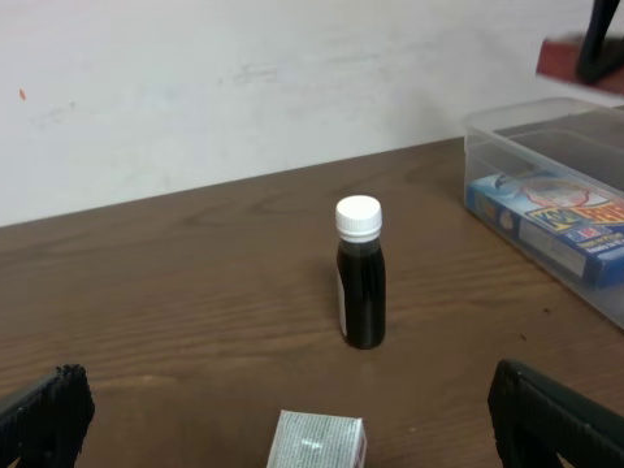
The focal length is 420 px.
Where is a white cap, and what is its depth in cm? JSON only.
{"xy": [359, 208], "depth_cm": 27.6}
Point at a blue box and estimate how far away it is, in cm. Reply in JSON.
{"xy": [610, 245], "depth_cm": 28.9}
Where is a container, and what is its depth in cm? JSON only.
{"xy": [570, 206], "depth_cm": 31.9}
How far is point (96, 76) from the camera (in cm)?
52.8
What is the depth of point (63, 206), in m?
0.601
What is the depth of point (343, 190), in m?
0.548
